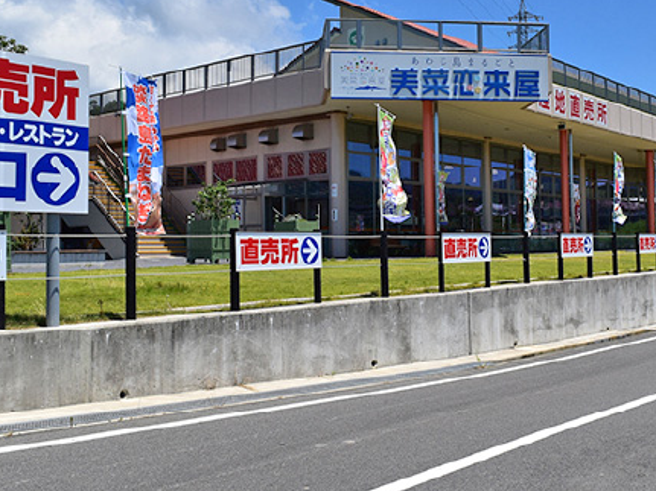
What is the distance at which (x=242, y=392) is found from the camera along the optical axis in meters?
8.51

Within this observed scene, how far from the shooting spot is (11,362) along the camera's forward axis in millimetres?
7450

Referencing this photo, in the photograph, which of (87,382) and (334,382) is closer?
(87,382)

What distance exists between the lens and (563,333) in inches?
539

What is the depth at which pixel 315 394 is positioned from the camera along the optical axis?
28.8 ft

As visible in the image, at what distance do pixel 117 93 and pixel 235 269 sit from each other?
2959cm

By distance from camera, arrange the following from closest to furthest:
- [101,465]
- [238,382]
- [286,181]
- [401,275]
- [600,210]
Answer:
[101,465] < [238,382] < [401,275] < [286,181] < [600,210]

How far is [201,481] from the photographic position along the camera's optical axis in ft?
17.5

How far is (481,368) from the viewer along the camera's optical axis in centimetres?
1072

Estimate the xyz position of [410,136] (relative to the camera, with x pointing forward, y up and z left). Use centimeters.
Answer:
(3159, 482, -362)

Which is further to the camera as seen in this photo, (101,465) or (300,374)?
(300,374)

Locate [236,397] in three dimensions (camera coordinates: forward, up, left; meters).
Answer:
(8.34, -1.70, 1.01)

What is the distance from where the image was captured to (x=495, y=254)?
28258 mm

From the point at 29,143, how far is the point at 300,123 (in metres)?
21.9

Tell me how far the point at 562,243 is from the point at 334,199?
48.8ft

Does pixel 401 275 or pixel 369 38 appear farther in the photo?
pixel 369 38

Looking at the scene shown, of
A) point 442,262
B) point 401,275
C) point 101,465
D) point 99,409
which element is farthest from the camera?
point 401,275

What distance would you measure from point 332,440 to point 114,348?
2.89 m

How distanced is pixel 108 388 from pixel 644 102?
121 ft

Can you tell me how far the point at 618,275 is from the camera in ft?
51.6

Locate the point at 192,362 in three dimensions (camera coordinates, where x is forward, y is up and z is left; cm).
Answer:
(862, -135, 156)

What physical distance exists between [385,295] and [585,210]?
3619 centimetres

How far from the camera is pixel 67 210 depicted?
8388 mm
